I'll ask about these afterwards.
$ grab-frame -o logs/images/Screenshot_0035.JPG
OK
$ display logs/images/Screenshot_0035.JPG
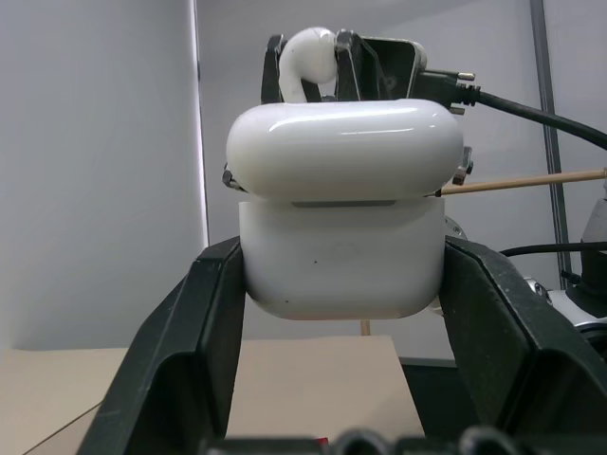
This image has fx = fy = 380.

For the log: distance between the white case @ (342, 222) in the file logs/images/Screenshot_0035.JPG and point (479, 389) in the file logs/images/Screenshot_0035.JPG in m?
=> 0.043 m
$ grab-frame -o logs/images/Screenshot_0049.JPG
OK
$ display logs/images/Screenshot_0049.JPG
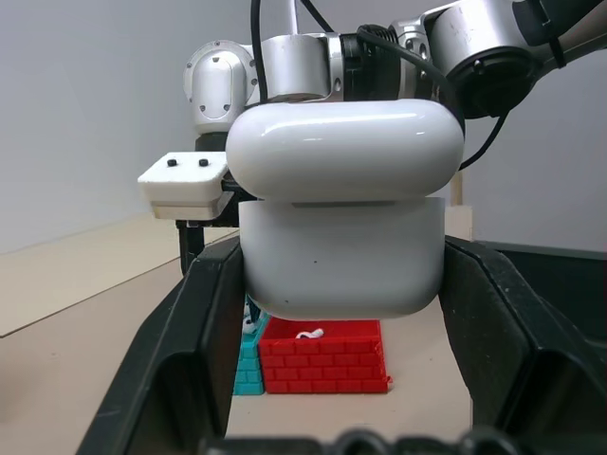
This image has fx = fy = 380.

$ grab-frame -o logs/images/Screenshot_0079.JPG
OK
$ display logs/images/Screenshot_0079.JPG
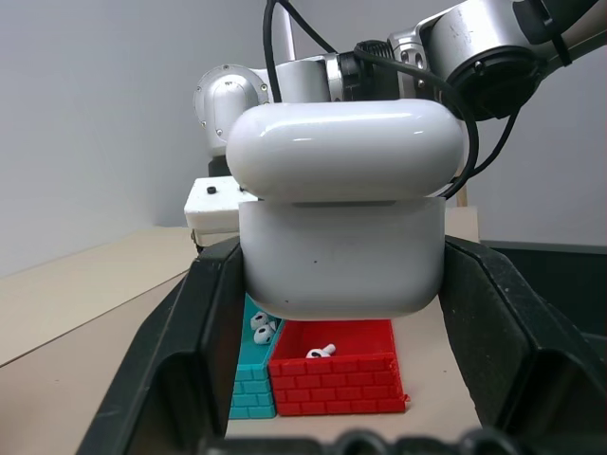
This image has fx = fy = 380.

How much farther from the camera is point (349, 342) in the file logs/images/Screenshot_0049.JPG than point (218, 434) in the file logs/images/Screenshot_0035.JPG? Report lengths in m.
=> 0.128 m
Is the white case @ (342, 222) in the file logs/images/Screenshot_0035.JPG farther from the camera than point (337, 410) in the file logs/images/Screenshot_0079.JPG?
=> No
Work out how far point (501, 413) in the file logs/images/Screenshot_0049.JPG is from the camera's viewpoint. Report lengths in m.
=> 0.064 m
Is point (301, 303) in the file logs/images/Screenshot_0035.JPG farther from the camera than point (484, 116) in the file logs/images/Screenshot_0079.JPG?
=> No
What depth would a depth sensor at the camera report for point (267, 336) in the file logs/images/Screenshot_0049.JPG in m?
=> 0.226 m
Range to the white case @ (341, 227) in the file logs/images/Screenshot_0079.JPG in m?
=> 0.085 m
